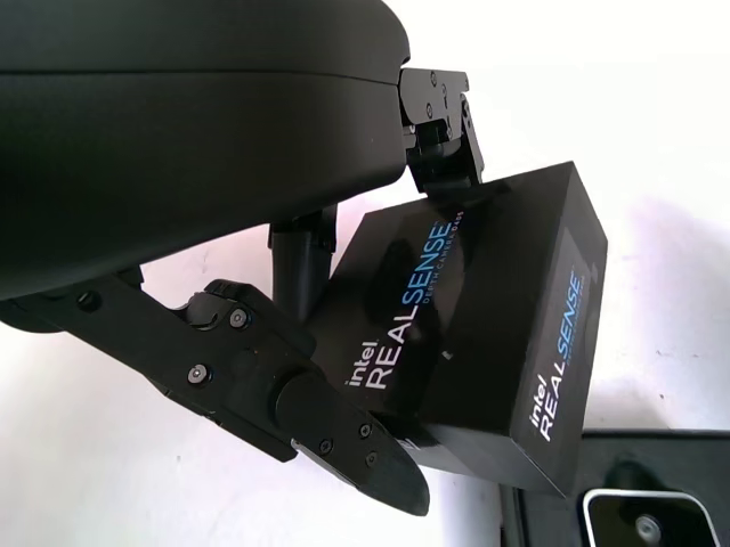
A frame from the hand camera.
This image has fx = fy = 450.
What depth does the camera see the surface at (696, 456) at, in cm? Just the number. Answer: 18.4
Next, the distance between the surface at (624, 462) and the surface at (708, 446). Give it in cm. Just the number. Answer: 3.6
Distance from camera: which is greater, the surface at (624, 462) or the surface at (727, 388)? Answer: surface at (727, 388)
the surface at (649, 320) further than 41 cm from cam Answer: no
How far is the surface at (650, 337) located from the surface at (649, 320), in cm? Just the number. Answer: 1.0
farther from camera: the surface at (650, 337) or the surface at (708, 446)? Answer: surface at (650, 337)
